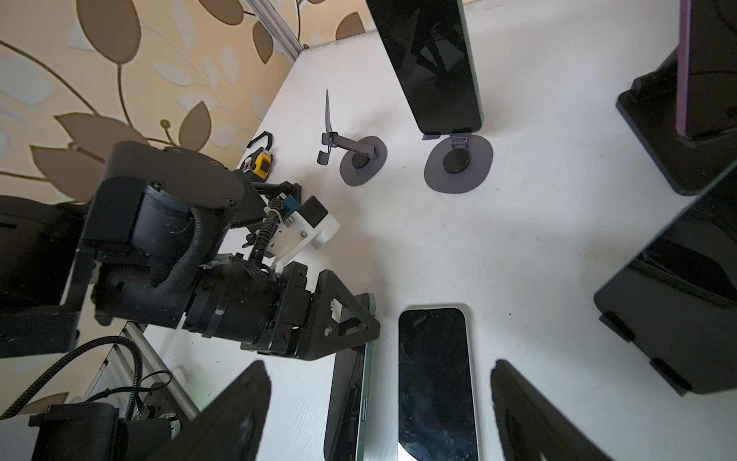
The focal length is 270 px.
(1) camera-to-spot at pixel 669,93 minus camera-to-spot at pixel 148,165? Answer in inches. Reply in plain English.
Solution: With the spot at pixel 148,165 set to zero depth, the spot at pixel 669,93 sits at 2.9 inches.
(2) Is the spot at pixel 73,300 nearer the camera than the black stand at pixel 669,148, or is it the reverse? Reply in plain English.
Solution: Comparing the spot at pixel 73,300 and the black stand at pixel 669,148, the smaller distance from the camera belongs to the spot at pixel 73,300.
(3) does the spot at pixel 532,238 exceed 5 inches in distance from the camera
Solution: yes
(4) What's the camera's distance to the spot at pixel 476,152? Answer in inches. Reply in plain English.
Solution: The spot at pixel 476,152 has a depth from the camera of 12.6 inches.
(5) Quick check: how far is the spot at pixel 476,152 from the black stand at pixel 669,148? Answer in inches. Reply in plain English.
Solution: The direct distance between the spot at pixel 476,152 and the black stand at pixel 669,148 works out to 6.5 inches.
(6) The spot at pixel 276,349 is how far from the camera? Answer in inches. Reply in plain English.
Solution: In camera coordinates, the spot at pixel 276,349 has a depth of 7.7 inches.
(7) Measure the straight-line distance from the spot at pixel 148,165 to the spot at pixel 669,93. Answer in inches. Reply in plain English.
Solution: Taking depth into account, the spot at pixel 148,165 and the spot at pixel 669,93 are 16.6 inches apart.
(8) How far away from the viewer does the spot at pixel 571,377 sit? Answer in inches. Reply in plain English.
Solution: From the viewpoint of this photo, the spot at pixel 571,377 is 8.1 inches away.
